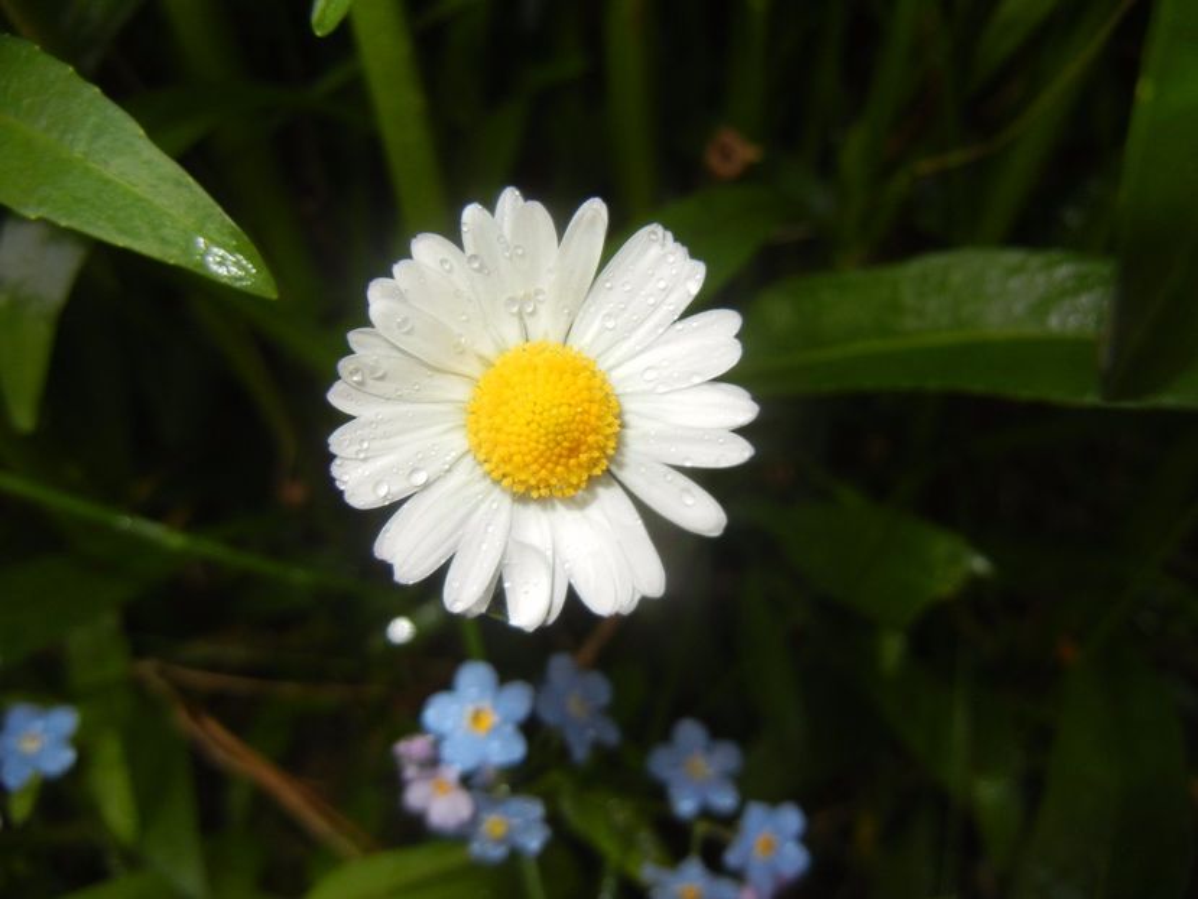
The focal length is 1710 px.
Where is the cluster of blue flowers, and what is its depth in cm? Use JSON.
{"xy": [493, 747], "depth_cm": 11.6}
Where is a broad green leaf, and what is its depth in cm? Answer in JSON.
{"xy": [873, 557], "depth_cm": 13.2}
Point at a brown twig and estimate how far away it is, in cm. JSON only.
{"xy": [257, 771], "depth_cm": 14.0}
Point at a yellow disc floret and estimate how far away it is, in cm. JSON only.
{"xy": [544, 419], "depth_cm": 10.6}
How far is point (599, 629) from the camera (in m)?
0.147
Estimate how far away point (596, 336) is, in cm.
10.9
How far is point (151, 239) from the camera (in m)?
0.098
